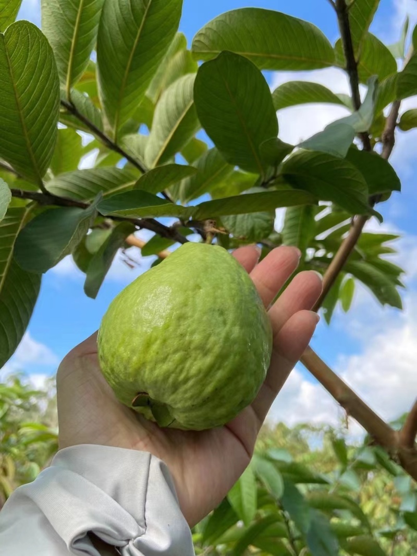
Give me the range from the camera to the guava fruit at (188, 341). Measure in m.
Roughly 0.44m from the viewpoint.
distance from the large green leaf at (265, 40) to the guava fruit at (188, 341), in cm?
Around 25cm, point to point.
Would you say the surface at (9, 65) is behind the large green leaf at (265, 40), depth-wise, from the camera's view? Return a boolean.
False
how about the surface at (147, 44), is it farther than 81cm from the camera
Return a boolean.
False
